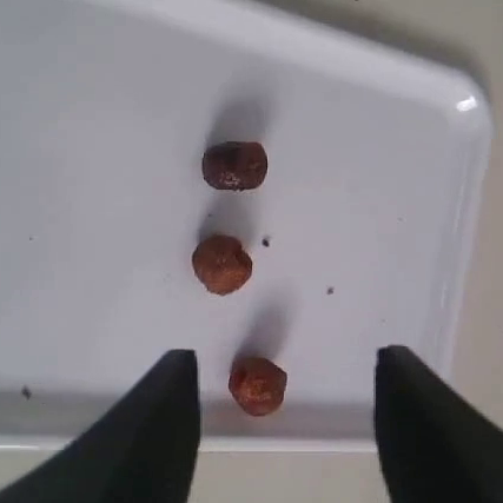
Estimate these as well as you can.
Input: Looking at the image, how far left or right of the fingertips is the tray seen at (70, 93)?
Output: Estimate: 8.4 centimetres to the left.
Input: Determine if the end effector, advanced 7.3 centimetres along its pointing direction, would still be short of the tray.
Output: Yes
